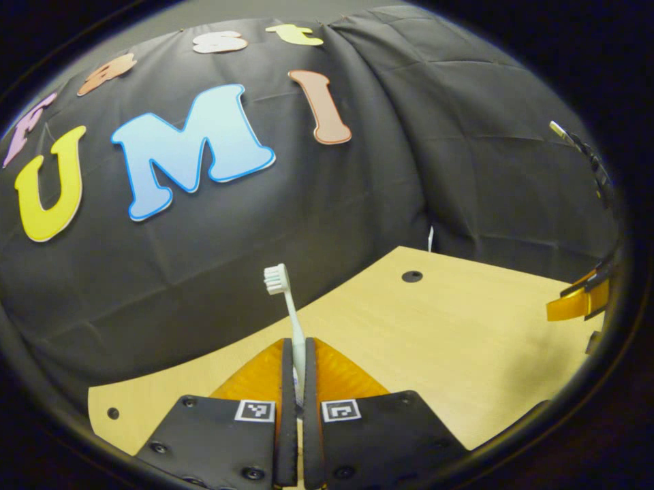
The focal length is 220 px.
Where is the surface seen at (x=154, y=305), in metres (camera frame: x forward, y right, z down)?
(0.375, -0.402, 0.164)

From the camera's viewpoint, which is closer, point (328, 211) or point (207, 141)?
point (207, 141)

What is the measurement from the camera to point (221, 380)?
0.296 metres

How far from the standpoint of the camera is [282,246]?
21.15 inches

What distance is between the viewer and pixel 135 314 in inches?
13.54

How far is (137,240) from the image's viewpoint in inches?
14.05

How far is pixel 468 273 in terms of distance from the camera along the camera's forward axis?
42.9cm

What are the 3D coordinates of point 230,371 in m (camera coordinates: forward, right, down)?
(0.320, -0.175, 0.276)

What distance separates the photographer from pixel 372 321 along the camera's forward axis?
1.443 feet

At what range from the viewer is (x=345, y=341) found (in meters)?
0.422

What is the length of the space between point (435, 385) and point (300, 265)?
0.453 meters

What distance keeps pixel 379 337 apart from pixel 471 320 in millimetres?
198

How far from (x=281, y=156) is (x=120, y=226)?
0.442m

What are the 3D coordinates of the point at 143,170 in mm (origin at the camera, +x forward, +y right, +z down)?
(346, -420, -209)

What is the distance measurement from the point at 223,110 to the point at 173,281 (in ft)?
1.635

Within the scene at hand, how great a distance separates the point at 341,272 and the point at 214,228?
366mm

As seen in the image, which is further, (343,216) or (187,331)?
(343,216)

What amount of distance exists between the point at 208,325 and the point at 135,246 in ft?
0.943

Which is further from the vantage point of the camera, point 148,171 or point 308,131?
point 308,131

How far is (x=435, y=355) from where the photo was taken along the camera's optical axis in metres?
0.315

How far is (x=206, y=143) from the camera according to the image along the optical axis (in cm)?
40.9
